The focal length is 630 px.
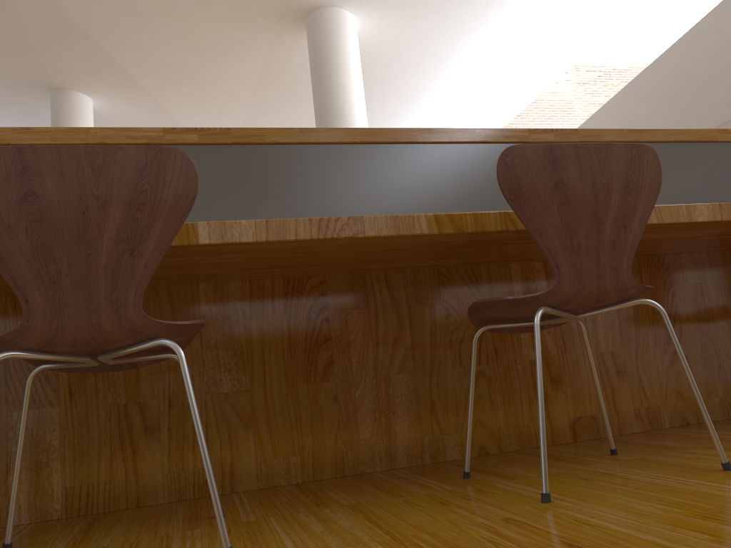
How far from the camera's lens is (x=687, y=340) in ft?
6.82

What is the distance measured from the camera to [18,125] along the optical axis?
26.5ft

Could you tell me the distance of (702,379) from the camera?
207 centimetres

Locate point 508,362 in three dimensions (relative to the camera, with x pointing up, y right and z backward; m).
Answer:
(-0.27, 0.43, -1.90)

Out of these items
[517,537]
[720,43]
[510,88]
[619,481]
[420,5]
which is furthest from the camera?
[510,88]

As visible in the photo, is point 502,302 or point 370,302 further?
point 370,302

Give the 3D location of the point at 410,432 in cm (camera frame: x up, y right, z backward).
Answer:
(-45, 13, -179)

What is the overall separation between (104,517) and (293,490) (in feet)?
1.46

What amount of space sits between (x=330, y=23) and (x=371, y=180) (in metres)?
3.66

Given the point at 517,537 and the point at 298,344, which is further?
the point at 298,344

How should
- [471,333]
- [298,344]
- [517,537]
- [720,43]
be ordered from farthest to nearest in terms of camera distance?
[720,43], [471,333], [298,344], [517,537]

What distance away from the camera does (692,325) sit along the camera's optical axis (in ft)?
6.87

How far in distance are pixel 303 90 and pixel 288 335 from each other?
17.4ft

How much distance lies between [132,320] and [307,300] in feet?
2.48

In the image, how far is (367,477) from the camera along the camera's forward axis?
5.44 ft

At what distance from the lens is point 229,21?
541cm

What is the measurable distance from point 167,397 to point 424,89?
18.0 feet

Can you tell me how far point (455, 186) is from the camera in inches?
79.6

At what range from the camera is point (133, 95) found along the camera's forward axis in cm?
684

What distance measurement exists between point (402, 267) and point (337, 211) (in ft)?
0.89

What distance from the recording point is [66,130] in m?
1.74

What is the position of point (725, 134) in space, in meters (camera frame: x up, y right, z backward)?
(0.51, 1.33, -2.33)

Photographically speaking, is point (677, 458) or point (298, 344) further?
point (298, 344)
